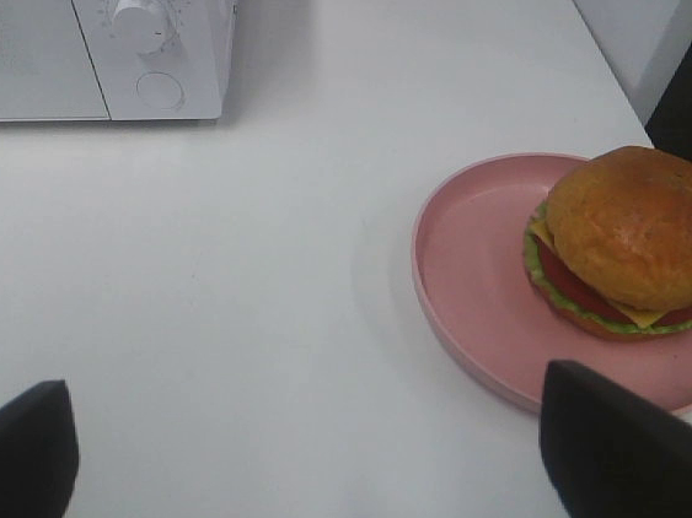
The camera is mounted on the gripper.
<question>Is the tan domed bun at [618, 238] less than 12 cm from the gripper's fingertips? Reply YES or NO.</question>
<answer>NO</answer>
